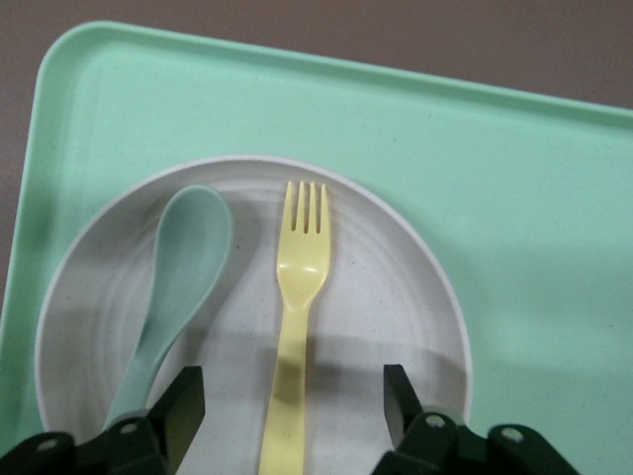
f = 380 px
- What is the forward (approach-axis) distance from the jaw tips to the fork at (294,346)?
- 1.7cm
